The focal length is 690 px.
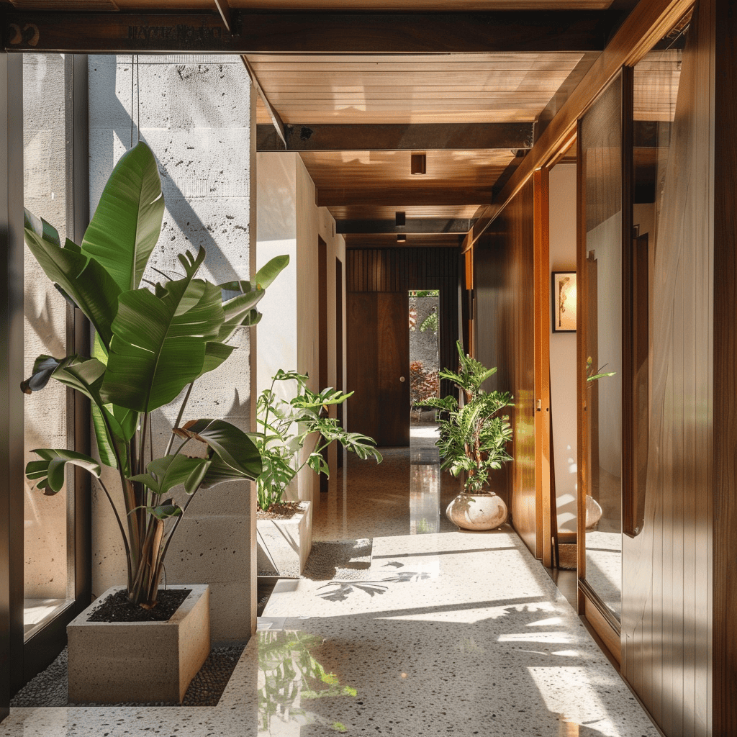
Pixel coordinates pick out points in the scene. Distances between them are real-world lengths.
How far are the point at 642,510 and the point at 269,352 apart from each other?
3.05 meters

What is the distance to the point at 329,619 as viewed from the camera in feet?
11.0

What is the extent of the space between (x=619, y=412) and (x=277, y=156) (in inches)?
126

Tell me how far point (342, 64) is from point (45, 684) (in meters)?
3.03

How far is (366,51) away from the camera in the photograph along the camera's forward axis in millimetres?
2771

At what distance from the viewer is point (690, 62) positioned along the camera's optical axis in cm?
198

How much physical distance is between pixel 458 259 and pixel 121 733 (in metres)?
8.36

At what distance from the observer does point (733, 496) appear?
1.77 metres

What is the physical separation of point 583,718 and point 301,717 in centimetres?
97

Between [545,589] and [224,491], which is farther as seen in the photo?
[545,589]

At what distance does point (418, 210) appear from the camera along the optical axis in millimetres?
7703

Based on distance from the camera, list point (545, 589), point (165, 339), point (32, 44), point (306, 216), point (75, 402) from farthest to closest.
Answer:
point (306, 216) > point (545, 589) > point (75, 402) > point (32, 44) > point (165, 339)

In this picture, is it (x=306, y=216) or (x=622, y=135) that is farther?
(x=306, y=216)

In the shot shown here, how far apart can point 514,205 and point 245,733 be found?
4.04 metres

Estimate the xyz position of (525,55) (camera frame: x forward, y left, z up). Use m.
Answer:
(3.30, -0.76, 1.50)

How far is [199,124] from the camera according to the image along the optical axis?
3229mm

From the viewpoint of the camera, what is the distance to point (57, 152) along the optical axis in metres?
3.03

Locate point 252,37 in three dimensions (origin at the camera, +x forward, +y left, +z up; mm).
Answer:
(2762, 467, 1332)

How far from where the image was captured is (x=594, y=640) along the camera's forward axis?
9.95 ft

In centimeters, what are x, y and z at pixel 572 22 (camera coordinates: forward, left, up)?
(281, -83, 141)

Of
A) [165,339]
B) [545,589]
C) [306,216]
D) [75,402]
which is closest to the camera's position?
[165,339]

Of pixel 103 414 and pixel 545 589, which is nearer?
pixel 103 414

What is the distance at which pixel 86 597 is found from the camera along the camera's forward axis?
3.24m
